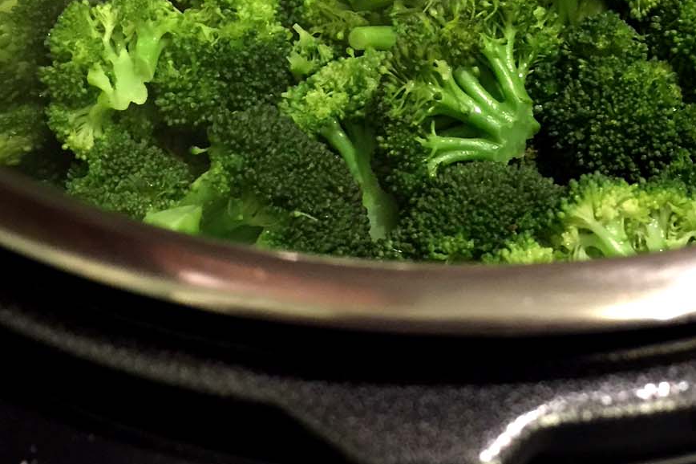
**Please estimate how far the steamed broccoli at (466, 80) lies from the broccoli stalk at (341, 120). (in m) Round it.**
0.03m

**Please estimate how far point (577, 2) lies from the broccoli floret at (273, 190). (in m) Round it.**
0.10m

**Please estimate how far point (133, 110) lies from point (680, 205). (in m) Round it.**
0.14m

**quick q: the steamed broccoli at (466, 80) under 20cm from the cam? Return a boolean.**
False

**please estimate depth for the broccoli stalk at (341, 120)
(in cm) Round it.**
38cm

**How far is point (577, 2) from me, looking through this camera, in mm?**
396mm

